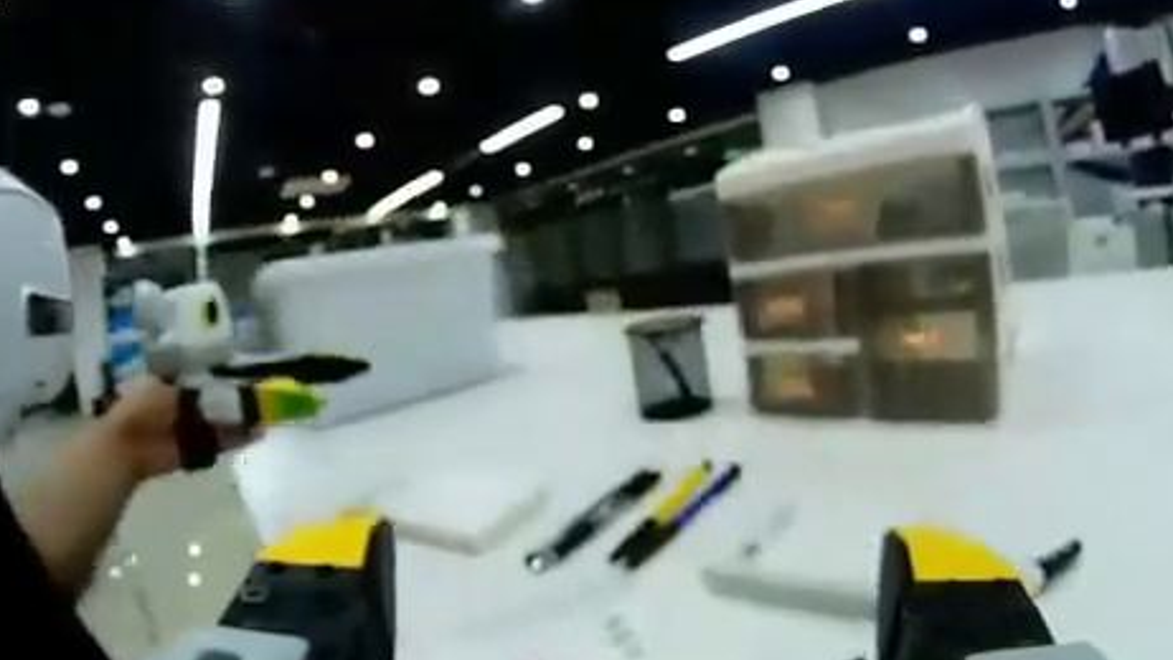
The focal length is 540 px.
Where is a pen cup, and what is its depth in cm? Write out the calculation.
Location: (666, 366)
Edge pixels: (633, 372), (706, 362)
Span in the image = √((706 − 633)² + (372 − 362)²) = 74 px
Physical span ≈ 7.5 cm
Depth = focal length × physical span / span in the image = 540 × 7.5 / 74 = 54.7 cm
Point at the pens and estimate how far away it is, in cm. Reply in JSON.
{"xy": [648, 521], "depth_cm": 31.1}
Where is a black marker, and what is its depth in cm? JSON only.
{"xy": [1062, 557], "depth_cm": 16.1}
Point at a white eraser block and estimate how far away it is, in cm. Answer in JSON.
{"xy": [465, 514], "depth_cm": 32.7}
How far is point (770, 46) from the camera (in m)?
4.739
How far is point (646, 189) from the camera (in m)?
5.650
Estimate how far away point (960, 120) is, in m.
0.327
